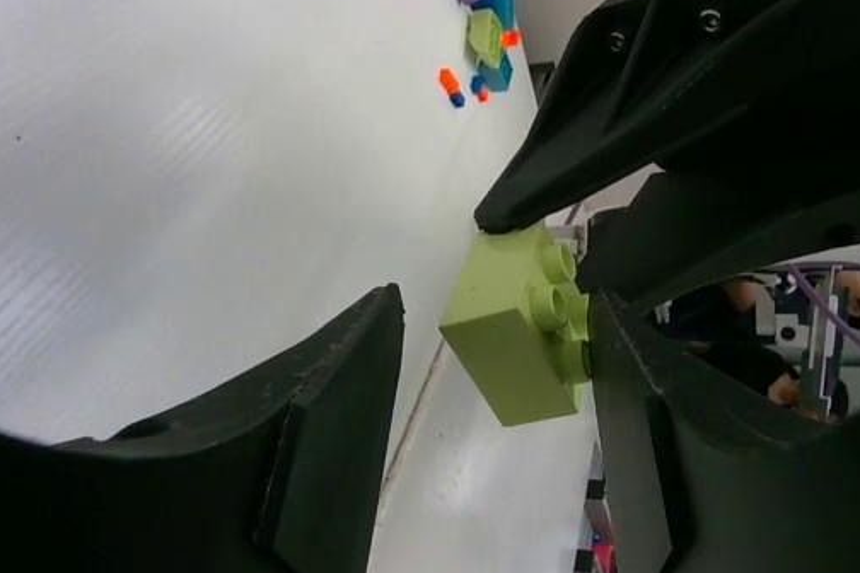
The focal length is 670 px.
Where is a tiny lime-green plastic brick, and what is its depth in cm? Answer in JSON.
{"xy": [512, 324], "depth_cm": 13.6}
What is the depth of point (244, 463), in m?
0.06
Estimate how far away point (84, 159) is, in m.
0.26
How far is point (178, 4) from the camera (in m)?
0.31
